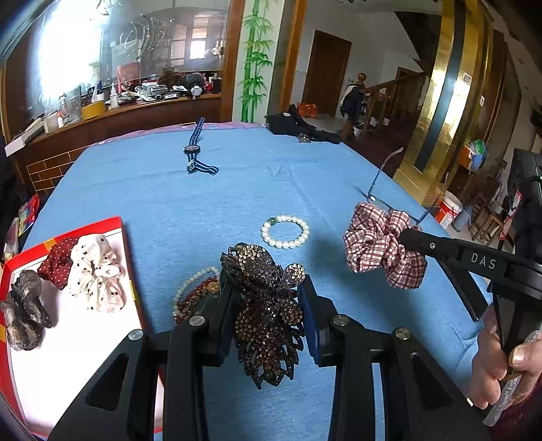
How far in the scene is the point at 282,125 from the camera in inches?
24.76

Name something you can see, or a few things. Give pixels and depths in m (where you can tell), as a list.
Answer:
- blue worktop (169, 204): 0.316 m
- white dotted scrunchie (95, 271): 0.157 m
- red dotted scrunchie (56, 263)
- plaid scrunchie (383, 251): 0.157 m
- pearl bracelet (285, 231)
- red tray (127, 265): 0.193 m

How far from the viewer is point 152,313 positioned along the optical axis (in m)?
0.185

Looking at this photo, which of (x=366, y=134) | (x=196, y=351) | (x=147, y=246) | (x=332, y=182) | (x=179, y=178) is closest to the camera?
(x=196, y=351)

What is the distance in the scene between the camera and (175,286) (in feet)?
0.706

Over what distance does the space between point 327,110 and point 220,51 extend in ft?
14.535

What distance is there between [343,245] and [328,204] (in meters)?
0.101

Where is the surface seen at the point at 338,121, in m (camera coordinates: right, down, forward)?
(1.526, -2.337, 4.015)

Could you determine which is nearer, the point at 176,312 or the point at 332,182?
the point at 176,312

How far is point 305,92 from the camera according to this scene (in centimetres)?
387.7

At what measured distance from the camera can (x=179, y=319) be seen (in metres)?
0.183

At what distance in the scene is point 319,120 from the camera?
12.879 feet

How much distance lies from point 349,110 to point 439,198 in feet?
5.607

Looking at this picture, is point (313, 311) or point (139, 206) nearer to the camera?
point (313, 311)

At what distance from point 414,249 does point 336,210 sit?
0.214 metres

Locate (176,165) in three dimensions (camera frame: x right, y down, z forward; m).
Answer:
(-0.202, -0.133, 0.408)

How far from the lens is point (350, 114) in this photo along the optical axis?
2.563 metres

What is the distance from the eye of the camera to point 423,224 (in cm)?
37.7
